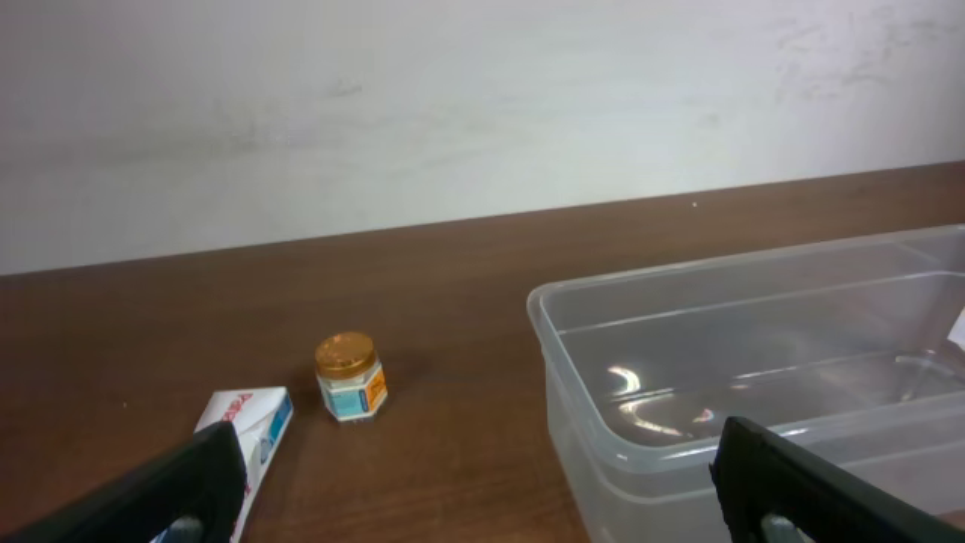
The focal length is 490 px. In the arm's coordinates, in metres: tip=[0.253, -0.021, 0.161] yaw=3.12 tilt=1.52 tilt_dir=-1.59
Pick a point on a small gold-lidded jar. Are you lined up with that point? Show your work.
Small gold-lidded jar: at (350, 376)
Spot straight below the gripper: below the picture
Offset right in the picture ≈ -0.093 m
Offset up in the picture ≈ 0.178 m
Picture right, in the arm's axes = (cos(yaw), sin(yaw)) = (cos(3.12), sin(3.12)) = (-1.000, 0.022)
Picture up, in the arm's axes = (-sin(yaw), cos(yaw)) = (-0.022, -1.000)
Move = offset right × picture right + offset up × picture up = -0.093 × (-1.000, 0.022) + 0.178 × (-0.022, -1.000) = (0.089, -0.180) m
Goal = tip + move = (0.253, -0.021) + (0.089, -0.180) = (0.342, -0.201) m
Length of the move = √(0.089² + (-0.180)²) = 0.201 m
Lined up (within 0.02 m)? 0.201 ≥ 0.02, so no
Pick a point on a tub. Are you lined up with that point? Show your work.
Tub: at (641, 490)
Spot straight below the gripper: below the picture
Offset right in the picture ≈ 0.062 m
Offset up in the picture ≈ 0.066 m
Picture right, in the arm's axes = (cos(yaw), sin(yaw)) = (cos(3.12), sin(3.12)) = (-1.000, 0.022)
Picture up, in the arm's axes = (-sin(yaw), cos(yaw)) = (-0.022, -1.000)
Move = offset right × picture right + offset up × picture up = 0.062 × (-1.000, 0.022) + 0.066 × (-0.022, -1.000) = (-0.063, -0.065) m
Goal = tip + move = (0.253, -0.021) + (-0.063, -0.065) = (0.190, -0.086) m
Length of the move = √((-0.063)² + (-0.065)²) = 0.091 m
Lined up (within 0.02 m)? 0.091 ≥ 0.02, so no
